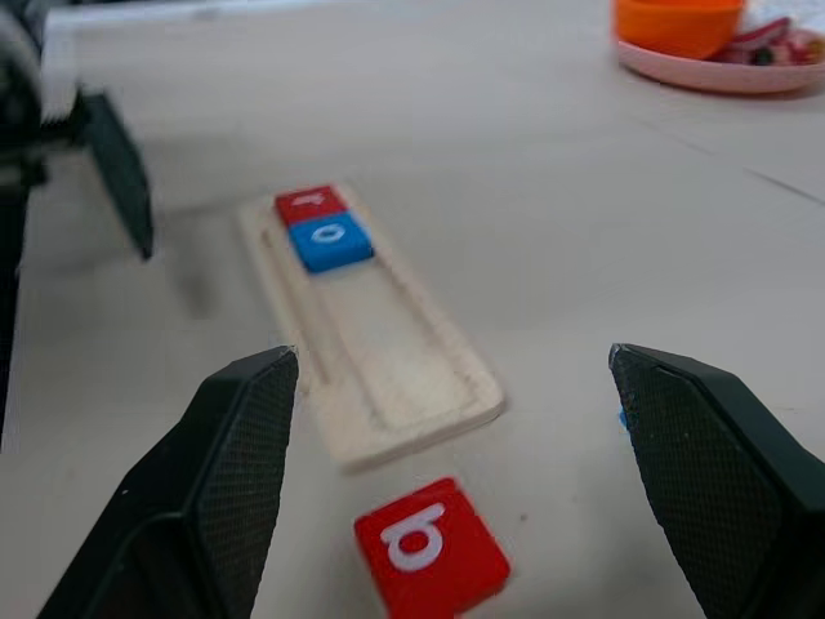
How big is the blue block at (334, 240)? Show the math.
Actual size: about 3.2 cm
Edges: (297, 251), (363, 232)
Size in pixels = sqrt((363 - 297)^2 + (251 - 232)^2) = 69 px
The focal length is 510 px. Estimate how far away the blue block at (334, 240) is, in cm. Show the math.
Distance from the camera = focal length * actual size / size in pixels = 510 * 3.2 / 69 = 23.7 cm
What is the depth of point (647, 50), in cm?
40.3
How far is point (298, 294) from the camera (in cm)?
20.8
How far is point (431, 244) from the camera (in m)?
0.241
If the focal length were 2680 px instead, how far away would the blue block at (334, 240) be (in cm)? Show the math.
Distance from the camera = focal length * actual size / size in pixels = 2680 * 3.2 / 69 = 124.3 cm
